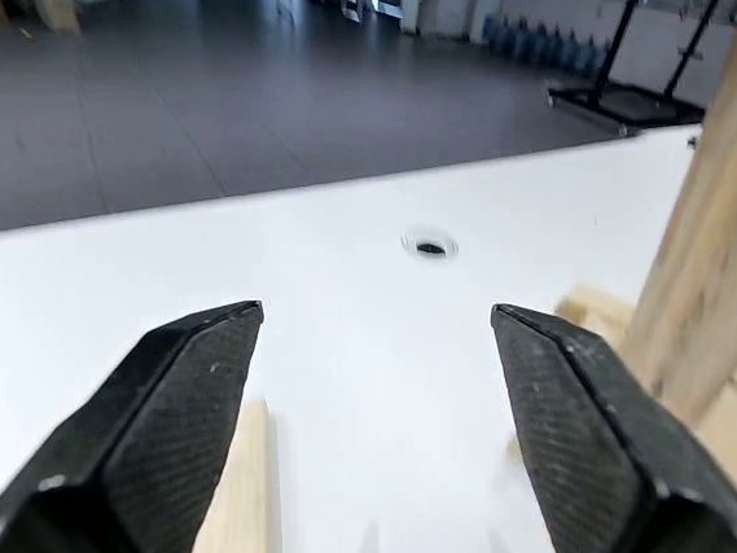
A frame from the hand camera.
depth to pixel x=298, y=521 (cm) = 19.5
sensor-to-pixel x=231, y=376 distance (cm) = 8.5
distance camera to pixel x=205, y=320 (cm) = 7.8
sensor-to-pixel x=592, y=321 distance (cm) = 30.9
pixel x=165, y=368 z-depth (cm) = 6.3
